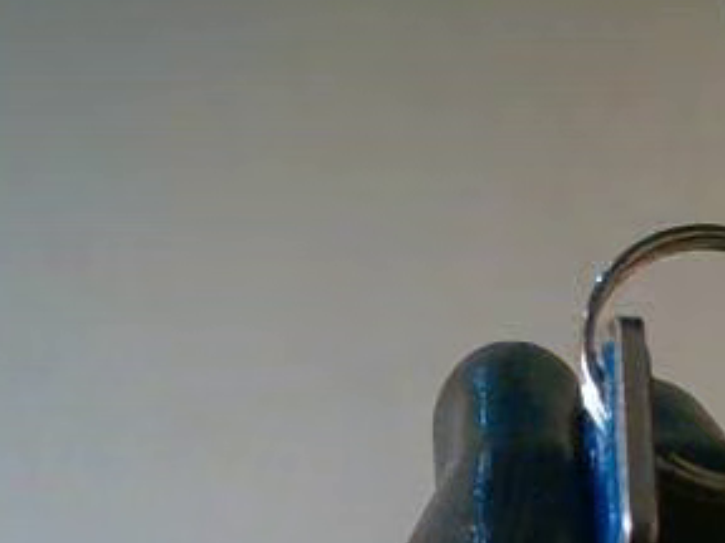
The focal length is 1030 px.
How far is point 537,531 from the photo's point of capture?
66 millimetres

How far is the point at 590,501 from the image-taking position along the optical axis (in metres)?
0.070

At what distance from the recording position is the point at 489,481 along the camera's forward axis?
71 mm

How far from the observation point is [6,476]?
24.03 inches
